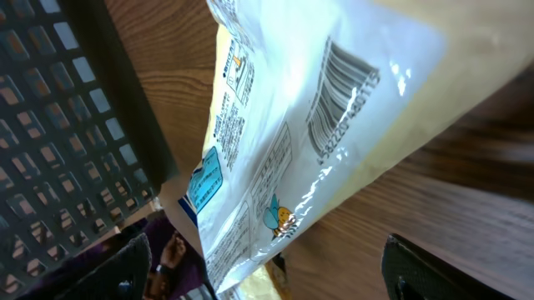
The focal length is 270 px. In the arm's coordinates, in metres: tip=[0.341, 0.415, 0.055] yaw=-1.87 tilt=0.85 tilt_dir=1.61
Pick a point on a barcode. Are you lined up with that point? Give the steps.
Barcode: pixel (351, 78)
Where the gripper would land if lowered vertically: (275, 238)
Offset right in the image ≈ 0.006 m
Offset up in the image ≈ 0.058 m
Image right, in the arm's axes = (cos(yaw), sin(yaw)) = (cos(-1.87), sin(-1.87)) = (-0.295, -0.956)
Image up, in the arm's axes = (-sin(yaw), cos(yaw)) = (0.956, -0.295)
Move = offset right * image right + offset up * image up = 0.006 * (-0.295, -0.956) + 0.058 * (0.956, -0.295) = (0.054, -0.023) m
Target = tip + move = (0.341, 0.415) + (0.054, -0.023) = (0.395, 0.392) m
Distance to move = sqrt(0.054^2 + (-0.023)^2) = 0.059 m
Lined up (within 0.02 m)? 0.059 >= 0.02, so no
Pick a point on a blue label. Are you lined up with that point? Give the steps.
Blue label: pixel (206, 178)
Where the gripper would land if lowered vertically: (275, 238)
Offset right in the image ≈ -0.081 m
Offset up in the image ≈ -0.042 m, after correcting for the viewing angle (in raw pixels, the point is above the landing spot)
Image right, in the arm's axes = (cos(yaw), sin(yaw)) = (cos(-1.87), sin(-1.87)) = (-0.295, -0.956)
Image up, in the arm's axes = (-sin(yaw), cos(yaw)) = (0.956, -0.295)
Move = offset right * image right + offset up * image up = -0.081 * (-0.295, -0.956) + (-0.042) * (0.956, -0.295) = (-0.016, 0.090) m
Target = tip + move = (0.341, 0.415) + (-0.016, 0.090) = (0.325, 0.505) m
Distance to move = sqrt((-0.016)^2 + 0.090^2) = 0.091 m
Lined up (within 0.02 m)? 0.091 >= 0.02, so no
